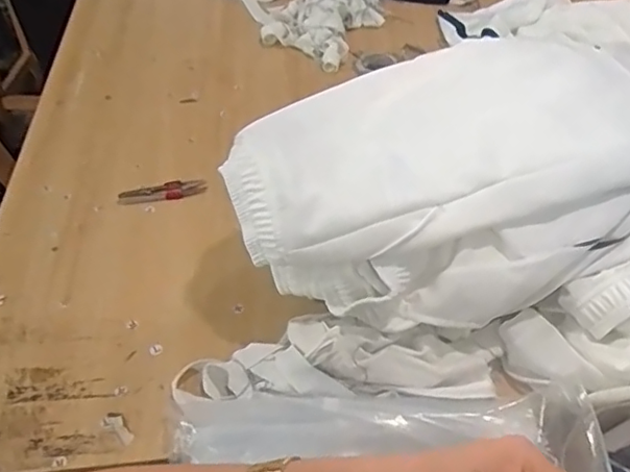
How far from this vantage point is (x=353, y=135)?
0.576 m

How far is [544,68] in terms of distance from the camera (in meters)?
0.628

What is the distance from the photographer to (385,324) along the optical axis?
21.77 inches

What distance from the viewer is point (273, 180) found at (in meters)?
0.540

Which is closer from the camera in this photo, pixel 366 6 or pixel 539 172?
pixel 539 172

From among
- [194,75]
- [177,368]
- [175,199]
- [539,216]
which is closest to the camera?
[539,216]

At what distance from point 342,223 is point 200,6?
64.8 cm

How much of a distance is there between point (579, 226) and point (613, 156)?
7.4cm

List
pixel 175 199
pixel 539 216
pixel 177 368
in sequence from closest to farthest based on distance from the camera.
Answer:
1. pixel 539 216
2. pixel 177 368
3. pixel 175 199

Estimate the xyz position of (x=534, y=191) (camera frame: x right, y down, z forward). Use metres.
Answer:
(0.195, -0.040, 0.526)

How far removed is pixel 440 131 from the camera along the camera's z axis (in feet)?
1.858

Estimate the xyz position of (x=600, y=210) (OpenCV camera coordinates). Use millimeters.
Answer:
(262, -23, 544)

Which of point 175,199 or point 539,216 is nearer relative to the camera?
point 539,216

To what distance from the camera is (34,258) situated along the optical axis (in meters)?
0.671

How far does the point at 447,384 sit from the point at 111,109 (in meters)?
0.603

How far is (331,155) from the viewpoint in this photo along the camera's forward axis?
22.19 inches

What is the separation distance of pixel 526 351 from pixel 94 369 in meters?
0.405

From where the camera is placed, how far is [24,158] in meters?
0.785

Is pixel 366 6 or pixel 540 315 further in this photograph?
pixel 366 6

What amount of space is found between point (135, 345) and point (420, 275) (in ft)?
0.939

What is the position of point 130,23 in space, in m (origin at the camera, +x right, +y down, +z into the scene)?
(-0.303, -0.352, 1.008)

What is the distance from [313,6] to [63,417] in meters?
0.713

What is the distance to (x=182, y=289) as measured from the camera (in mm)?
658
